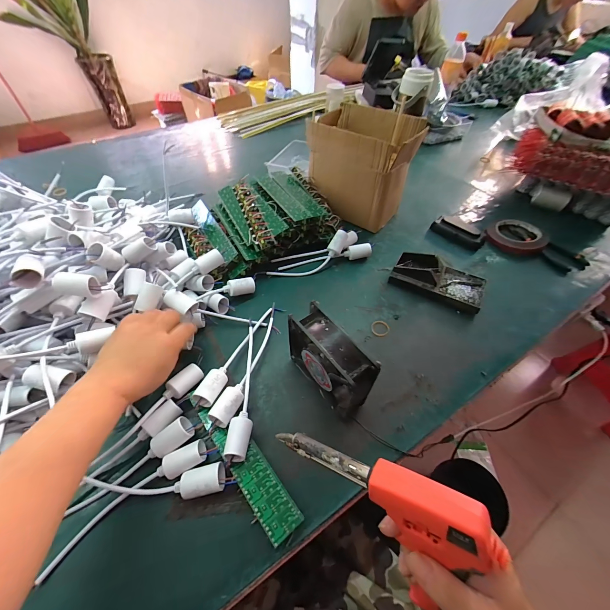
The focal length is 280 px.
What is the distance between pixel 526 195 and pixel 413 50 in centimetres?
119.8

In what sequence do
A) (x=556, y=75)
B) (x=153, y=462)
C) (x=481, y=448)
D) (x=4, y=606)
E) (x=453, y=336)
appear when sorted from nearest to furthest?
(x=4, y=606) → (x=153, y=462) → (x=453, y=336) → (x=481, y=448) → (x=556, y=75)

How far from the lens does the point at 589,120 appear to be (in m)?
0.589

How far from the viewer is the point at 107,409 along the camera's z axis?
289 mm

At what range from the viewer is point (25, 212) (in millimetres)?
469

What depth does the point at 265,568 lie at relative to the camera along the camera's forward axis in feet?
0.937

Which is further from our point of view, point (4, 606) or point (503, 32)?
point (503, 32)

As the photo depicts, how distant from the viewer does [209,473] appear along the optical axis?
30.9cm

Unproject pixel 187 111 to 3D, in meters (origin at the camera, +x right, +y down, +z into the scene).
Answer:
(-0.949, -1.565, 2.242)

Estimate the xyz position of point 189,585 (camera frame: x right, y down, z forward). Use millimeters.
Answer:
(-115, 280, 277)

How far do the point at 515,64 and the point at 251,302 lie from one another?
1490 millimetres

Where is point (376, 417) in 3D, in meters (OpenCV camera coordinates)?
(0.099, 0.156, 0.384)

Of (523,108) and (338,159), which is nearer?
(338,159)

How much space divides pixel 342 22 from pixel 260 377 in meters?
1.653

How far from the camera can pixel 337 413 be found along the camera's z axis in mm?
369

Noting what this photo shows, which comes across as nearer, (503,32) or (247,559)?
(247,559)

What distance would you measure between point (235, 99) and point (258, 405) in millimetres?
2434

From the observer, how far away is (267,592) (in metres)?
0.404

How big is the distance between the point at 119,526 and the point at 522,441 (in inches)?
47.73

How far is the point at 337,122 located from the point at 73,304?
2.016 feet

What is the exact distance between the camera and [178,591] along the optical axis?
0.898 ft

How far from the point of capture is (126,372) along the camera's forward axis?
0.308 m

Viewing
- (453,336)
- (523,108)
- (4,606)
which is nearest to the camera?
(4,606)
